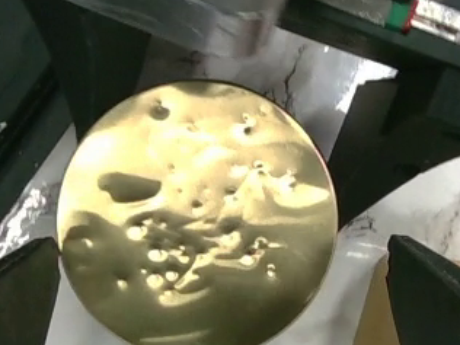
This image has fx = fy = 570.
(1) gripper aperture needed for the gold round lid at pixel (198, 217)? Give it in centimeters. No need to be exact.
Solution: 8 cm
